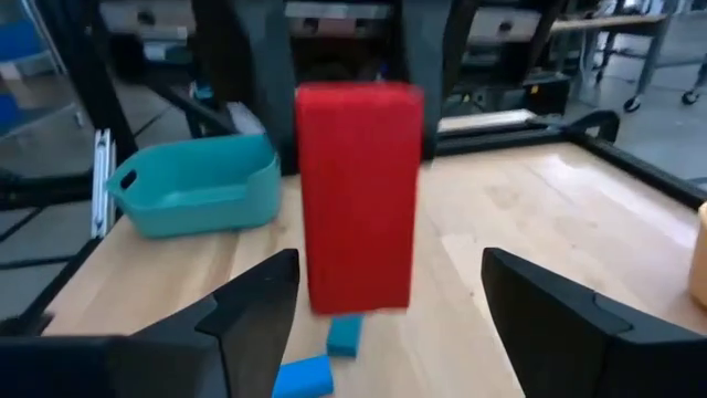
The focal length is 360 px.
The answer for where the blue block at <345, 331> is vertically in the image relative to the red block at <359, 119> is down.
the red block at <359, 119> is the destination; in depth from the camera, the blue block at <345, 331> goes closer
